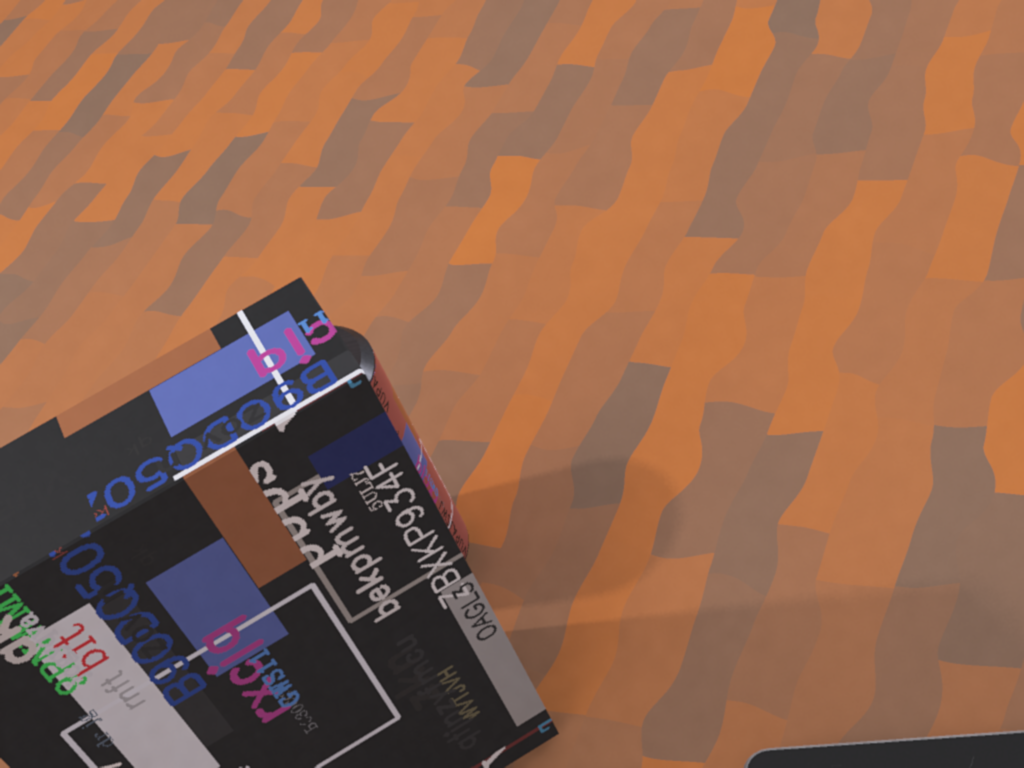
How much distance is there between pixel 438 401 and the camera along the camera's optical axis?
0.817m

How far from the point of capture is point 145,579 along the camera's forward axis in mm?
528

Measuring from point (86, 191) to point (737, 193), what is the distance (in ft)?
1.438

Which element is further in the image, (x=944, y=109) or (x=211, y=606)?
(x=944, y=109)

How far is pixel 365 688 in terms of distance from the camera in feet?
1.958

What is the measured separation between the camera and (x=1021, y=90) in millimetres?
840

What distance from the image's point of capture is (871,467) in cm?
70.1

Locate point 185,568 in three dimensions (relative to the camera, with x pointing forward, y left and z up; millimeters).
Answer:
(533, 104, -59)

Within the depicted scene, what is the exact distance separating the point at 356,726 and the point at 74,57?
0.738 metres

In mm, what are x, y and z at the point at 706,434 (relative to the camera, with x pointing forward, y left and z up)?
(744, -87, -22)

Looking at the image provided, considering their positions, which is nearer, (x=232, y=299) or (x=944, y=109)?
(x=944, y=109)

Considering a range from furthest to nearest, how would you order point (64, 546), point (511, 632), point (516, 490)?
point (516, 490), point (511, 632), point (64, 546)

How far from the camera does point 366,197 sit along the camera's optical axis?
95.8 centimetres

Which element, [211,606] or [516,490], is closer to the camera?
[211,606]

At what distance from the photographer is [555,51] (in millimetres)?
1002

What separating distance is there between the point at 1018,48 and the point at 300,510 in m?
0.509

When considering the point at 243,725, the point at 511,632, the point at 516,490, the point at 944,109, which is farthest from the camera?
the point at 944,109

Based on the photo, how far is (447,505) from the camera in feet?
2.359

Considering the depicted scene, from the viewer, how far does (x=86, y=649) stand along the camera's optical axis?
0.533 metres

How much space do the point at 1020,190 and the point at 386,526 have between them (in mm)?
390

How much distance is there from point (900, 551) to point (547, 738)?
159 millimetres

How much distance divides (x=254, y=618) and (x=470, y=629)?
0.085 metres

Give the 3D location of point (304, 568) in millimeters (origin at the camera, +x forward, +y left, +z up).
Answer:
(554, 69, -61)
